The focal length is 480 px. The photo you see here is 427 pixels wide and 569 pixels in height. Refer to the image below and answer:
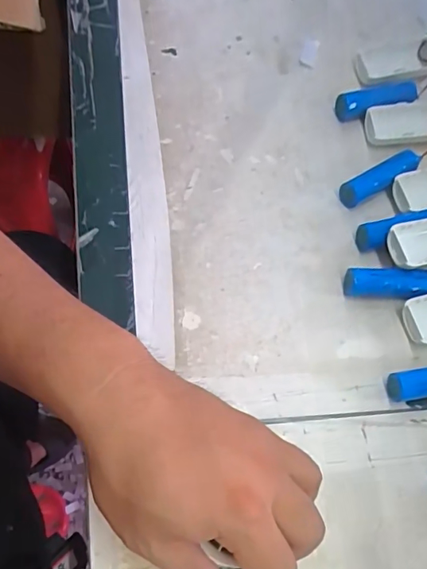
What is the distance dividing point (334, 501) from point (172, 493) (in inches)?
6.01

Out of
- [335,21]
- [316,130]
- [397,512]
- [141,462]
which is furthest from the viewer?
[335,21]

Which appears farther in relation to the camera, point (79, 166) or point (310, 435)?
point (79, 166)

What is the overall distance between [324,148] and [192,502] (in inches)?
13.94

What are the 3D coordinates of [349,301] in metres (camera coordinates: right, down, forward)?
(0.107, 0.018, 0.392)

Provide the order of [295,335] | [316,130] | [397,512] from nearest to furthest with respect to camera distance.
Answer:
[397,512] → [295,335] → [316,130]

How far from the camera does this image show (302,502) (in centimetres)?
23.8

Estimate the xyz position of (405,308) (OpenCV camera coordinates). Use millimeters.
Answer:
(146, 23, 380)

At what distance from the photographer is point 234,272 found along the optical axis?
1.285 ft

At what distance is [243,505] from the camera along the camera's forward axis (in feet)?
0.692

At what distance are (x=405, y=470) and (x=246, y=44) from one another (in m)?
0.412

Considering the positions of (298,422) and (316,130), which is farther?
(316,130)

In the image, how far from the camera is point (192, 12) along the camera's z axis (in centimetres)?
52.6

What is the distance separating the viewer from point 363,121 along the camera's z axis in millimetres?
483

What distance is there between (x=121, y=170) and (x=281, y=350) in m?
0.205

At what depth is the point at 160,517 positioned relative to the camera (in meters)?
0.207

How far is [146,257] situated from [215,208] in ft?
0.238

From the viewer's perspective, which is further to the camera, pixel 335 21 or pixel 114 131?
pixel 335 21

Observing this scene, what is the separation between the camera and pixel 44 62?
64.2cm

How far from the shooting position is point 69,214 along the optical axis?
1.258 metres

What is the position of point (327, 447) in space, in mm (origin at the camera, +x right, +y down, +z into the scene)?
(80, 117, 328)

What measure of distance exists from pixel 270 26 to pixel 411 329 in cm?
33.0

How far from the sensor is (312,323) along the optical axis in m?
0.378
